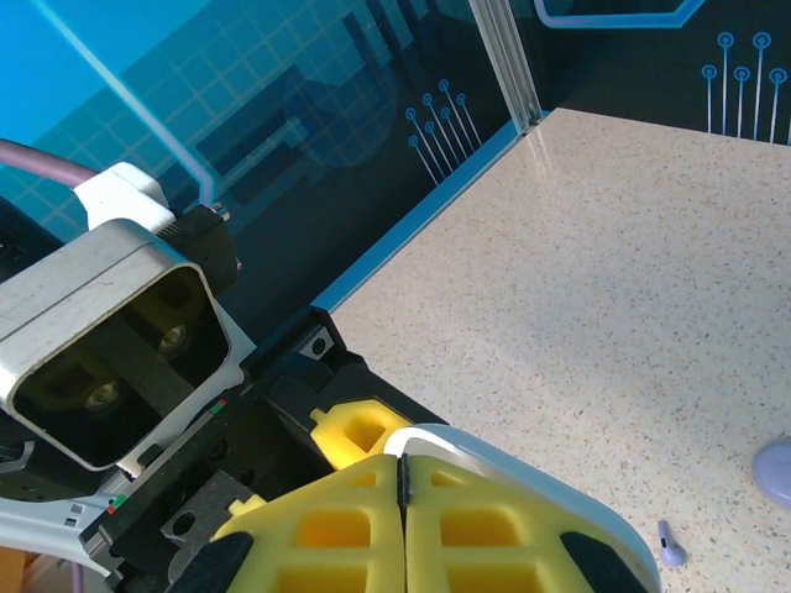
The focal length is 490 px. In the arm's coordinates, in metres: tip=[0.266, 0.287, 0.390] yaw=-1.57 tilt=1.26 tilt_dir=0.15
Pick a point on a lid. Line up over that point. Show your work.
Lid: at (494, 455)
Where the gripper would land: below the image
Error right in the image ~ 0.015 m
Error up in the image ~ 0.008 m
Image right, in the arm's axes = (cos(yaw), sin(yaw)) = (cos(-1.57), sin(-1.57)) = (0.001, -1.000)
Image up, in the arm's axes = (-sin(yaw), cos(yaw)) = (1.000, 0.001)
Move = error right * image right + error up * image up = 0.015 * (0.001, -1.000) + 0.008 * (1.000, 0.001) = (0.008, -0.015) m
Target = tip + move = (0.266, 0.287) + (0.008, -0.015) = (0.274, 0.272) m
Length of the move = sqrt(0.008**2 + (-0.015)**2) = 0.017 m
Already lined up (within 0.02 m)? 0.017 < 0.02, so yes
